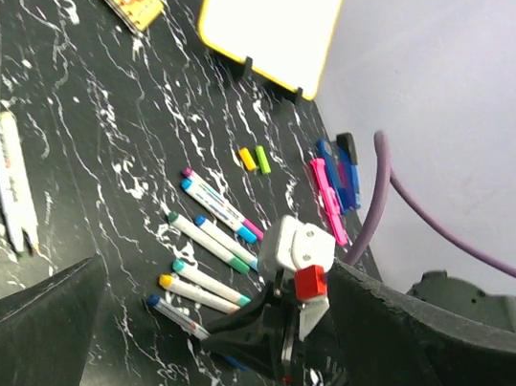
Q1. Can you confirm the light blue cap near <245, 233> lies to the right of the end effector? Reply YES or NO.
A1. YES

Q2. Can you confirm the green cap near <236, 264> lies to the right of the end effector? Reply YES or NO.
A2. YES

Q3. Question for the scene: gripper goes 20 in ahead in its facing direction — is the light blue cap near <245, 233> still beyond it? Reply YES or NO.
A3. NO

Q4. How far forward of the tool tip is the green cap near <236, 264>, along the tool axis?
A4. 6.4 in

